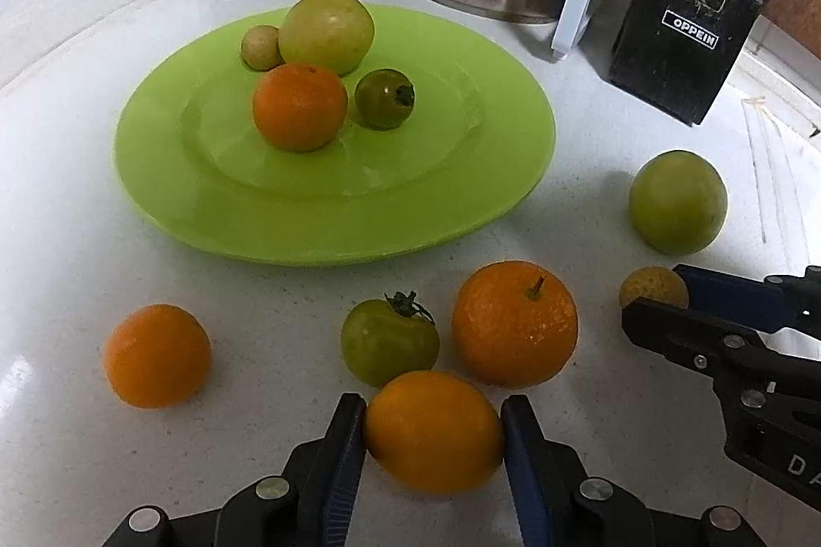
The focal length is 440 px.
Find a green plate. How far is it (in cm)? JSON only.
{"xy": [496, 143], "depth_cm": 19.3}
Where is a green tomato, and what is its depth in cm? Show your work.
Location: (387, 340)
Edges: (341, 355), (434, 321)
Apparent size = sqrt((434 - 341)^2 + (355 - 321)^2) = 99 px
Real size ≈ 2.9 cm
Distance from the camera = focal length * real size / apparent size = 440 * 2.9 / 99 = 12.9 cm
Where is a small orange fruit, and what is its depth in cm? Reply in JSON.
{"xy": [432, 430], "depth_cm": 10.1}
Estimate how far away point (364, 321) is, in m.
0.125
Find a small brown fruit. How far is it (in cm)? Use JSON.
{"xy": [261, 47], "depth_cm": 20.1}
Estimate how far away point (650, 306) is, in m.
0.140
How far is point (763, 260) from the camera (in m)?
0.207
